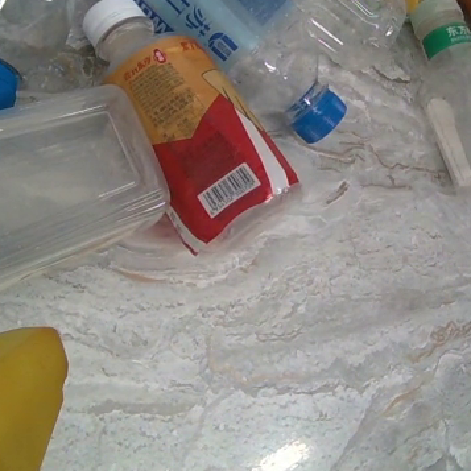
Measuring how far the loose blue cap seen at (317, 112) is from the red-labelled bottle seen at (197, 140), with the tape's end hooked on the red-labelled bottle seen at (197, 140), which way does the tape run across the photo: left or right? Right
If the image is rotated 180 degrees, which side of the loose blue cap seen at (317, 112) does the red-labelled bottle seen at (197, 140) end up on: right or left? Right
